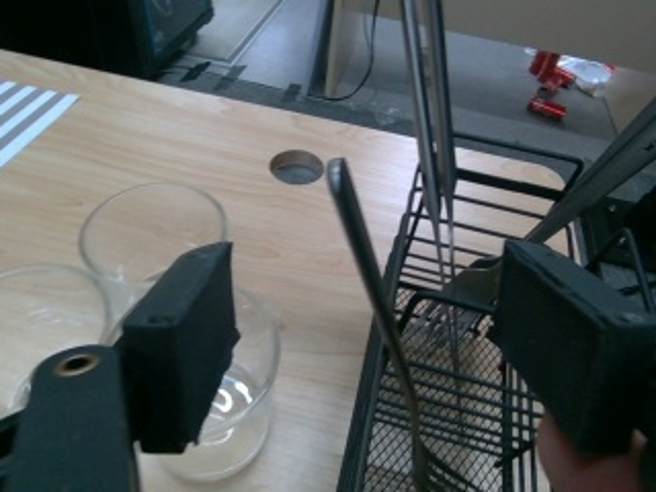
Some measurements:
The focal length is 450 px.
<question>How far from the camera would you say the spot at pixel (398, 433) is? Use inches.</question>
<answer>The camera is 10.1 in from the spot at pixel (398, 433).</answer>
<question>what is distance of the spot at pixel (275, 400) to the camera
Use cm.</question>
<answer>Roughly 26.3 cm.</answer>
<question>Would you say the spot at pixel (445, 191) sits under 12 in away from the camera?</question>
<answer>yes</answer>
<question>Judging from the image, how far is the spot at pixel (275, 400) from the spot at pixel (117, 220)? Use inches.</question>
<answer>I get 5.4 in.</answer>
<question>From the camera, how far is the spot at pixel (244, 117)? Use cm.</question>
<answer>Estimated at 45.1 cm.</answer>
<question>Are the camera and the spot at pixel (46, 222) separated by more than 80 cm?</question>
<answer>no</answer>
